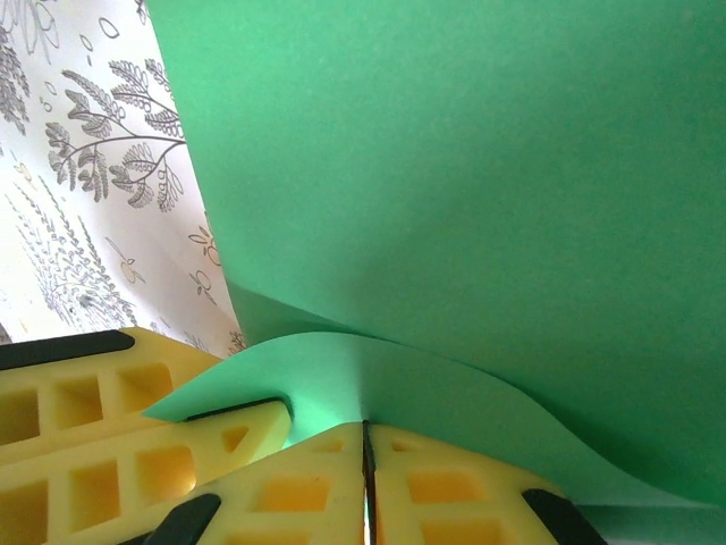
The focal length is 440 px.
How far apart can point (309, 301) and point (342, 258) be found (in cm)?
1.6

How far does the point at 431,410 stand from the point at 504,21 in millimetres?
58

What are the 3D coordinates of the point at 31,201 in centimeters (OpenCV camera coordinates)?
(-14.6, -3.1, 19.0)

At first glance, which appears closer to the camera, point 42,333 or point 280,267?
point 280,267

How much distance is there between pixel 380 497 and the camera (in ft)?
0.202

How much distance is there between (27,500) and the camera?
76 millimetres

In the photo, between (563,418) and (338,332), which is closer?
(563,418)

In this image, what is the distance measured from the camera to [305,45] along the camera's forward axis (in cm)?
6.0

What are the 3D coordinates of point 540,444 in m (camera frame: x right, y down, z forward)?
(0.025, 0.025, 0.063)

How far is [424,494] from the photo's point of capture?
0.230 feet

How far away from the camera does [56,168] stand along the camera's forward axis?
14.9 cm

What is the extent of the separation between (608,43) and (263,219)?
60mm

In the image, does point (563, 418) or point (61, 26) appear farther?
point (61, 26)

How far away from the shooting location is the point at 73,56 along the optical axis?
10.5 cm

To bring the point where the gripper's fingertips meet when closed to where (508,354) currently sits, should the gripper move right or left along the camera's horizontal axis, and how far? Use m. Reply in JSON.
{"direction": "right", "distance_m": 0.019}

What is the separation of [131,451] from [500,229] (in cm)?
8.0

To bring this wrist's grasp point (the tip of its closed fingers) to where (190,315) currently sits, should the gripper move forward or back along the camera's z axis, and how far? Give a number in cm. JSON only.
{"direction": "forward", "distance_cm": 3.6}

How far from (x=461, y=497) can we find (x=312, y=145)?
0.059 metres

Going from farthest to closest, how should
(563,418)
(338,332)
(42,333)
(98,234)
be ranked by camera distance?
(42,333) > (98,234) > (338,332) > (563,418)

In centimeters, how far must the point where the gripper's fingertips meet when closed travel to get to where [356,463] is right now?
2.4

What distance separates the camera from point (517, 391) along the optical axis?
2.46 inches

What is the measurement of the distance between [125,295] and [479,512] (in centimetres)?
14.8

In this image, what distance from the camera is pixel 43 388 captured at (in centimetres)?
8.7

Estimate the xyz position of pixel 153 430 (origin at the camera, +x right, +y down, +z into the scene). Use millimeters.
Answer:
(-43, 32, 89)

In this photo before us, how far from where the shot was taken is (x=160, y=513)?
0.080 meters

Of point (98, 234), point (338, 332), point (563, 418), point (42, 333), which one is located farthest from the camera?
point (42, 333)

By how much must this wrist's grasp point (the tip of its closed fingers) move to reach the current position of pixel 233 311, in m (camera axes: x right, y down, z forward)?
(-0.034, -0.026, 0.017)
